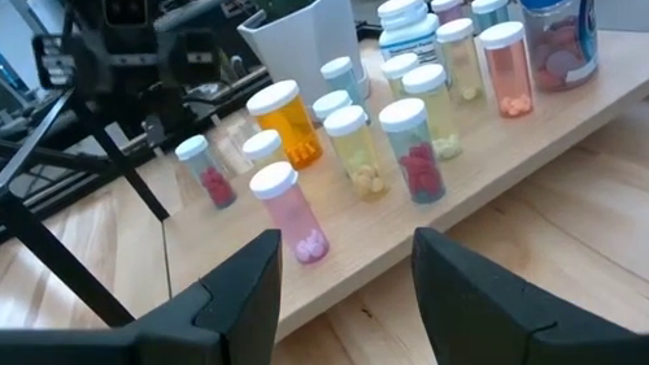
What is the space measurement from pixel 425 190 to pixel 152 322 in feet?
0.767

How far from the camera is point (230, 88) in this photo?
2.382 ft

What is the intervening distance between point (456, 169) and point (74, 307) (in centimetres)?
35.6

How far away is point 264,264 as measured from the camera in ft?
0.273

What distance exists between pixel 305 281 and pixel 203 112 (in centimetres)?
49.7

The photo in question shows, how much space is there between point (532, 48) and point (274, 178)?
0.686 feet

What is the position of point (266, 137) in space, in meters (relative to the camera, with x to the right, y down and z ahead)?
(-0.042, -0.033, 0.304)

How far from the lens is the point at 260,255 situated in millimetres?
88

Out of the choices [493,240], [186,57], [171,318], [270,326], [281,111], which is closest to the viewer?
[171,318]

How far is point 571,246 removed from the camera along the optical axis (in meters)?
0.242

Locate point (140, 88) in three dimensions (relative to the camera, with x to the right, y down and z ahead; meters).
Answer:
(-0.186, -0.094, 0.414)

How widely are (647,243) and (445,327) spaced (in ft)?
0.667

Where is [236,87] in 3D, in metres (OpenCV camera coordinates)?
(-0.154, -0.166, 0.729)

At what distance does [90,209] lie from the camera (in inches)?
21.67

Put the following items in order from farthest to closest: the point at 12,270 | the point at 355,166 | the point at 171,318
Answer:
the point at 12,270, the point at 355,166, the point at 171,318

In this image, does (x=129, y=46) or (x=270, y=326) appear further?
(x=129, y=46)

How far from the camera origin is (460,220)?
27.5 cm

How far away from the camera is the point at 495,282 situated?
0.075m

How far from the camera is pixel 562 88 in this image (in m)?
0.318

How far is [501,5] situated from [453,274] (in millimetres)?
336

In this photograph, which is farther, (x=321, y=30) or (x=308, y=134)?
(x=321, y=30)

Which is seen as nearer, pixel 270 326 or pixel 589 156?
pixel 270 326

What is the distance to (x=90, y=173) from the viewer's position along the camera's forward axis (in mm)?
640
